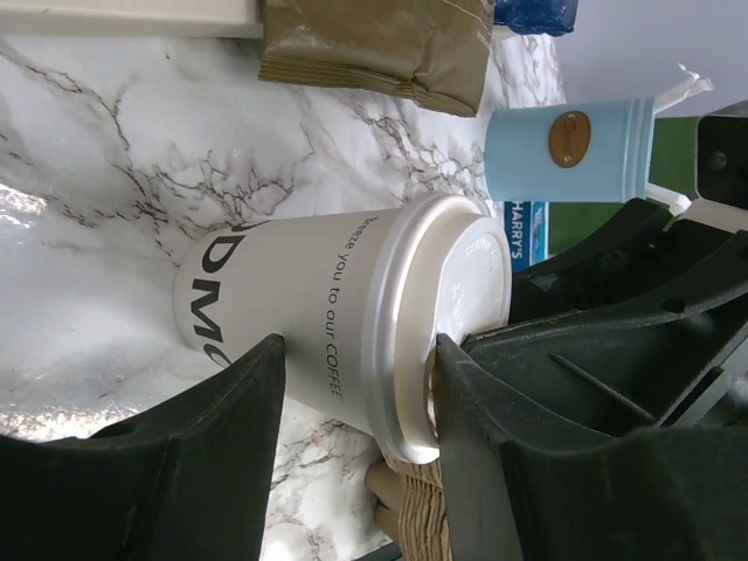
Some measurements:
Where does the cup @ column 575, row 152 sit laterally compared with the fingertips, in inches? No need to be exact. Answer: Right: 8 in.
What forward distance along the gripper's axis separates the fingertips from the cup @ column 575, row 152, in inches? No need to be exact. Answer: Approximately 12 in.
